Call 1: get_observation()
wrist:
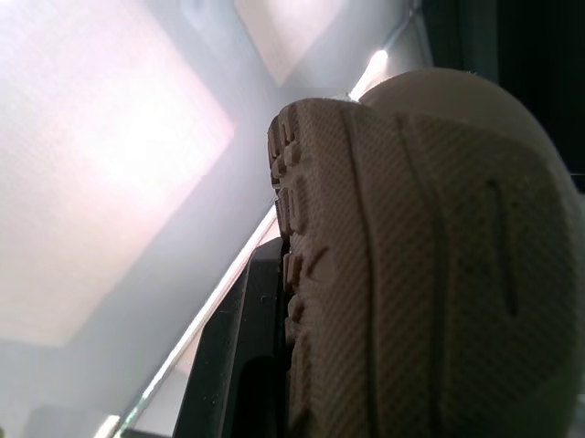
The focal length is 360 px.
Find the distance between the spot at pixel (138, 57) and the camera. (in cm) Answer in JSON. {"answer_cm": 74.0}
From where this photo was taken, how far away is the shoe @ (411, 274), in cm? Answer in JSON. {"answer_cm": 6.0}
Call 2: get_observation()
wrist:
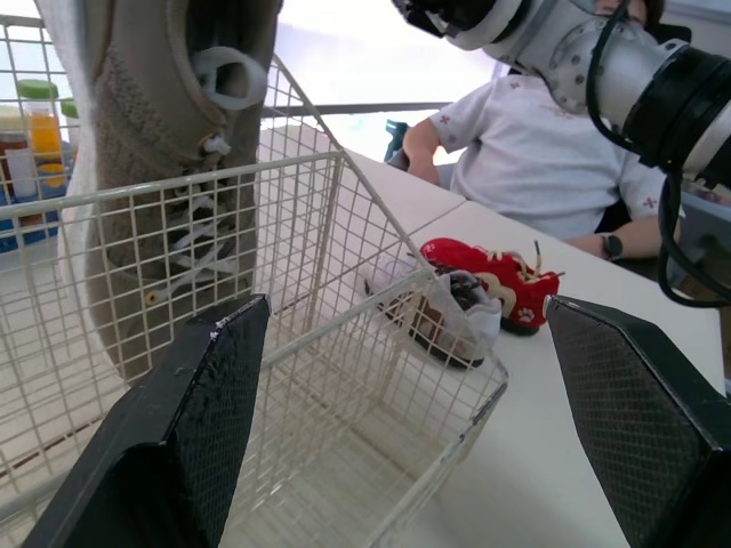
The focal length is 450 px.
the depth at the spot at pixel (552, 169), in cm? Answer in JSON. {"answer_cm": 91.6}
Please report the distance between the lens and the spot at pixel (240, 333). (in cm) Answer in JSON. {"answer_cm": 8.3}
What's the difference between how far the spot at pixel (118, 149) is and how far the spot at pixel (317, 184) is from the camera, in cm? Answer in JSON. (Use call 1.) {"answer_cm": 68.8}
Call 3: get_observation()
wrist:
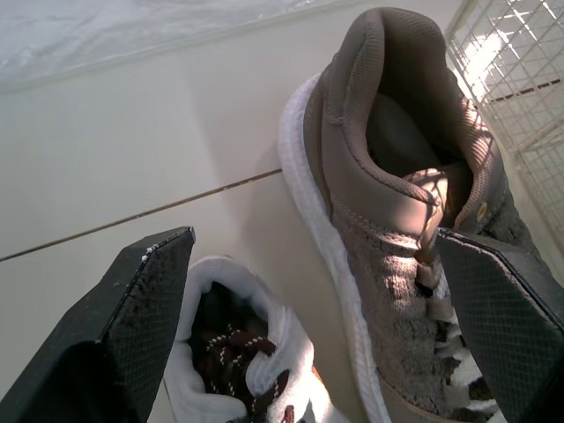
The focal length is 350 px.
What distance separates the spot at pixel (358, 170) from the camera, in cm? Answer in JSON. {"answer_cm": 14.3}
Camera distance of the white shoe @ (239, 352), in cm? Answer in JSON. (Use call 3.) {"answer_cm": 14.5}
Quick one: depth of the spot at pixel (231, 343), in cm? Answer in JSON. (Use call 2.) {"answer_cm": 7.8}
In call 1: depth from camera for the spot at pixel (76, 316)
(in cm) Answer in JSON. {"answer_cm": 77.6}
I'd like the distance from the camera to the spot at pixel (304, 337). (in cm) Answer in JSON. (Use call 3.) {"answer_cm": 14.6}
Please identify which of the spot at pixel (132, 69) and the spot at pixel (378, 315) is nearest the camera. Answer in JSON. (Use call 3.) {"answer": "spot at pixel (378, 315)"}
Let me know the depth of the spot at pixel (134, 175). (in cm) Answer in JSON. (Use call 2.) {"answer_cm": 17.7}
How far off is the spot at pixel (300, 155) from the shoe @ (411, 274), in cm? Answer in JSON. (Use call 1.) {"answer_cm": 3.0}
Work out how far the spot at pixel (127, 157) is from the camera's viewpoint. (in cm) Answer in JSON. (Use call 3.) {"answer_cm": 23.1}
